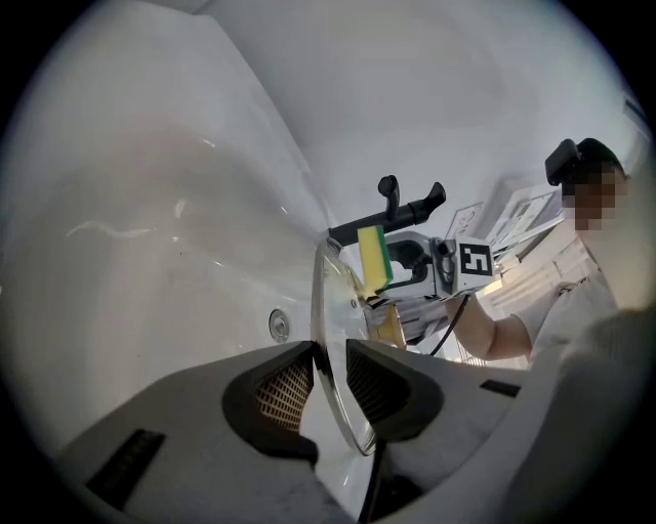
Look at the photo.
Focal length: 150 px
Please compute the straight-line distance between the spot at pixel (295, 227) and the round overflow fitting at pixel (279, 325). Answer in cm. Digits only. 17.8
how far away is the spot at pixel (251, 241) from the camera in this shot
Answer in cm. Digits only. 16.6
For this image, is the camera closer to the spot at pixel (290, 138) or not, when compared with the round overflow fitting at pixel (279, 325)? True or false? true
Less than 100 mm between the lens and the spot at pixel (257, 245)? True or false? false
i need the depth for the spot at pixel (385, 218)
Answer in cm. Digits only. 25.3
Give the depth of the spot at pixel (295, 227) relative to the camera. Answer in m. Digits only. 0.184
